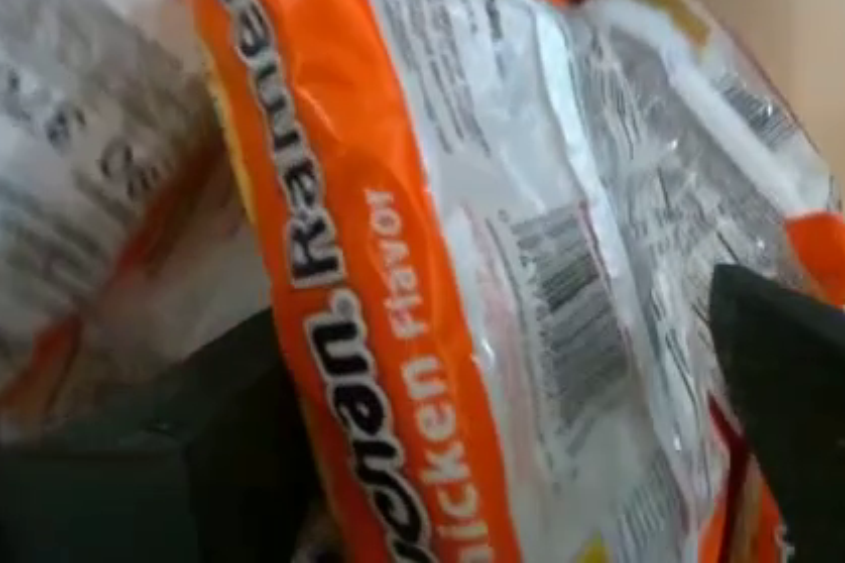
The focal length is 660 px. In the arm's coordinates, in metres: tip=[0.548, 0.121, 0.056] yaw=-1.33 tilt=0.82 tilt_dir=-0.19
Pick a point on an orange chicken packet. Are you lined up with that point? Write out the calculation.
Orange chicken packet: pixel (476, 243)
Where the gripper would land if it went straight down: (521, 312)
Gap right in the picture ≈ -0.021 m
Gap up in the picture ≈ 0.001 m
Picture right, in the arm's axes = (cos(yaw), sin(yaw)) = (cos(-1.33), sin(-1.33)) = (0.238, -0.971)
Picture up, in the arm's axes = (-sin(yaw), cos(yaw)) = (0.971, 0.238)
Move = gap right × picture right + gap up × picture up = -0.021 × (0.238, -0.971) + 0.001 × (0.971, 0.238) = (-0.004, 0.021) m
Goal = tip + move = (0.548, 0.121) + (-0.004, 0.021) = (0.544, 0.142) m
Distance to move = √((-0.004)² + 0.021²) = 0.021 m
Lined up (within 0.02 m)? 0.021 ≥ 0.02, so no
